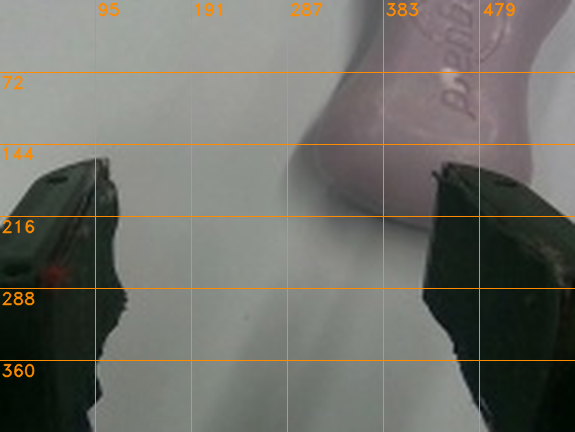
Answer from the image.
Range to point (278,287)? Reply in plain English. I'd estimate 17.4 cm.
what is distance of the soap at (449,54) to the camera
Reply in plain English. 16.3 cm or so.
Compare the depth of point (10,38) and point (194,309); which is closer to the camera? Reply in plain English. Point (194,309) is closer.
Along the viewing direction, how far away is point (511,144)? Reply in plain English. It's roughly 15.9 cm from the lens.
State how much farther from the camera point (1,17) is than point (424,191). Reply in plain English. Point (1,17) is farther by 4.7 cm.
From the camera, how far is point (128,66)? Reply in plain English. Roughly 19.9 cm.
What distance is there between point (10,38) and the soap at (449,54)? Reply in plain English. Straight line: 13.2 cm.
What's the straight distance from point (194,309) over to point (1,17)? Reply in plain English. Somewhere around 11.6 cm.
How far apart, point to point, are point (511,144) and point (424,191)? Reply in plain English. They're about 2.2 cm apart.
